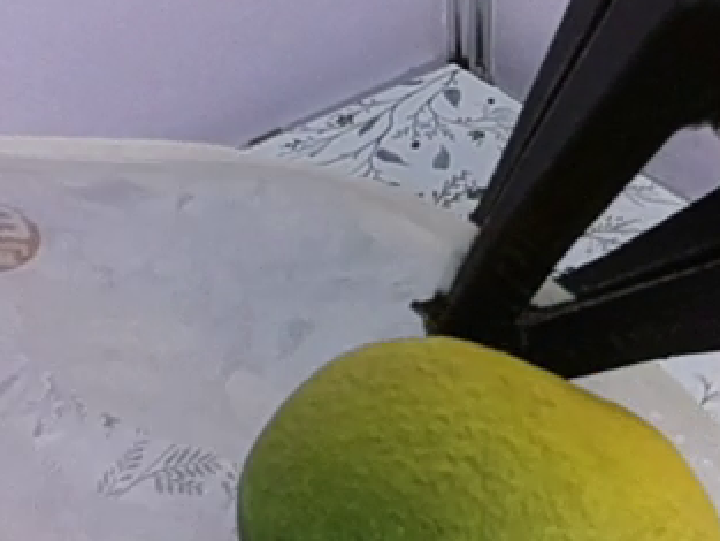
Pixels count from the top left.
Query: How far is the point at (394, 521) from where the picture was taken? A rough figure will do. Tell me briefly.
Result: The camera is separated from the point at (394, 521) by 8 cm.
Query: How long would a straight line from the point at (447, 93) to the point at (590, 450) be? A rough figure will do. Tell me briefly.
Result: Taking depth into account, the point at (447, 93) and the point at (590, 450) are 59 cm apart.
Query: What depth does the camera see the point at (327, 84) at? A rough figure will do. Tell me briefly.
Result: In this image, the depth of the point at (327, 84) is roughly 66 cm.
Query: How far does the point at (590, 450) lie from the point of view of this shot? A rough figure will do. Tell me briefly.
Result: Relative to the camera, the point at (590, 450) sits at a depth of 8 cm.
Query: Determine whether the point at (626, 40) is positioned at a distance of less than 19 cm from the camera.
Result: Yes
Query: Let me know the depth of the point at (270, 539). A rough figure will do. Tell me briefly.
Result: The camera is separated from the point at (270, 539) by 9 cm.
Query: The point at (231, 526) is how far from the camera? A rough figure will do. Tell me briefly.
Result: Looking through the camera, the point at (231, 526) is about 37 cm away.
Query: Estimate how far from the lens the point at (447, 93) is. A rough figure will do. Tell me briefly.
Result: The distance from the camera to the point at (447, 93) is 65 cm.
